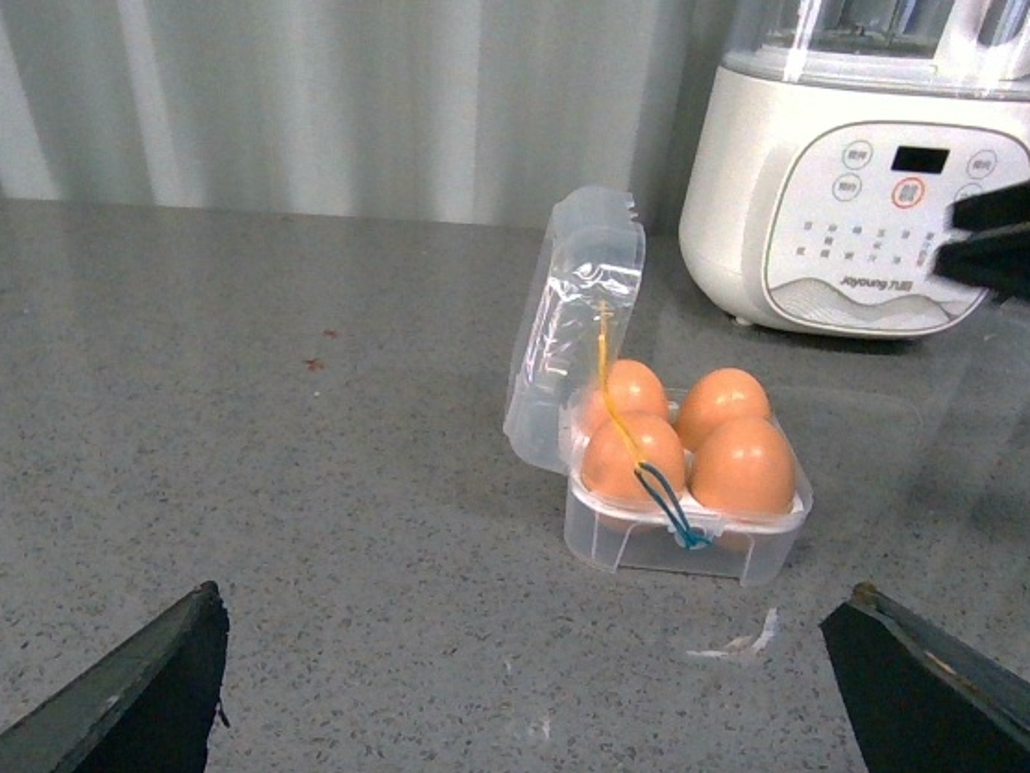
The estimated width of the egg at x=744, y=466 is 4 centimeters.
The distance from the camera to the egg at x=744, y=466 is 29 centimeters.
